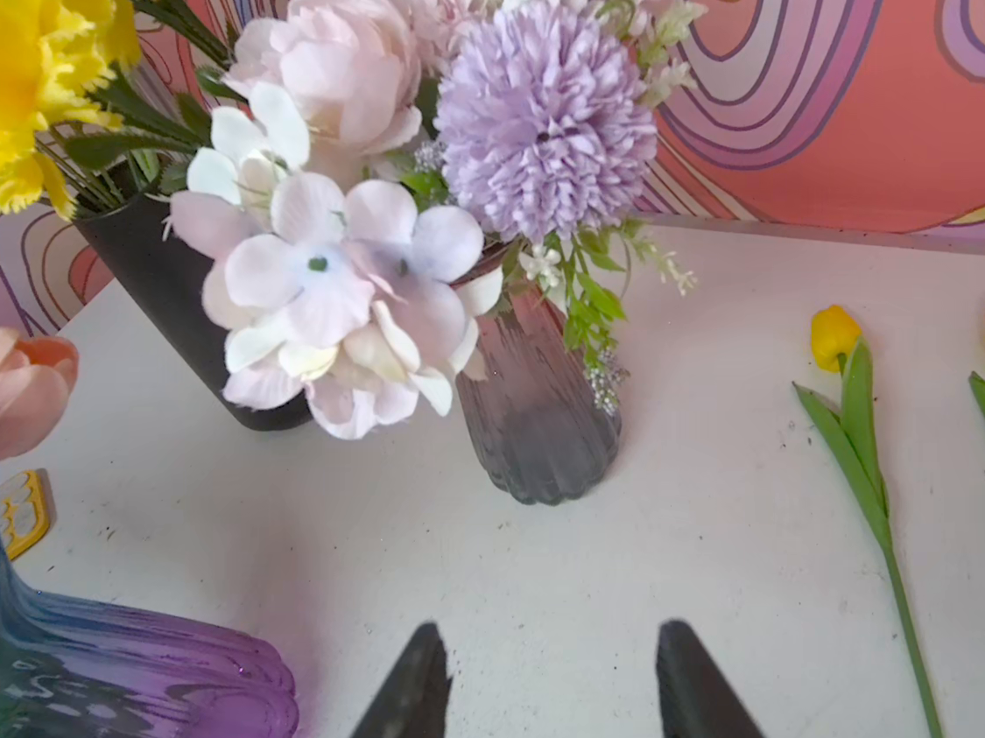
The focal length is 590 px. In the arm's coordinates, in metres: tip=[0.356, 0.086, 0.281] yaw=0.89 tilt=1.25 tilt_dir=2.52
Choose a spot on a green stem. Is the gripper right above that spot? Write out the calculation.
Green stem: at (930, 708)
Where the gripper would land: below the picture
Offset right in the picture ≈ 0.142 m
Offset up in the picture ≈ 0.049 m
Picture right, in the arm's axes = (cos(yaw), sin(yaw)) = (cos(0.89), sin(0.89)) = (0.629, 0.777)
Picture up, in the arm's axes = (-sin(yaw), cos(yaw)) = (-0.777, 0.629)
Move = offset right * picture right + offset up * picture up = 0.142 * (0.629, 0.777) + 0.049 * (-0.777, 0.629) = (0.051, 0.141) m
New position = tip + move = (0.356, 0.086) + (0.051, 0.141) = (0.407, 0.227) m
Distance to move = sqrt(0.051^2 + 0.141^2) = 0.150 m
Lined up (within 0.02 m)? 0.150 >= 0.02, so no
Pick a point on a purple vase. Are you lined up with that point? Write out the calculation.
Purple vase: at (101, 720)
Where the gripper would land: below the picture
Offset right in the picture ≈ -0.233 m
Offset up in the picture ≈ 0.034 m
Picture right, in the arm's axes = (cos(yaw), sin(yaw)) = (cos(0.89), sin(0.89)) = (0.629, 0.777)
Picture up, in the arm's axes = (-sin(yaw), cos(yaw)) = (-0.777, 0.629)
Move = offset right * picture right + offset up * picture up = -0.233 * (0.629, 0.777) + 0.034 * (-0.777, 0.629) = (-0.173, -0.160) m
New position = tip + move = (0.356, 0.086) + (-0.173, -0.160) = (0.183, -0.074) m
Distance to move = sqrt((-0.173)^2 + (-0.160)^2) = 0.236 m
Lined up (within 0.02 m)? 0.236 >= 0.02, so no
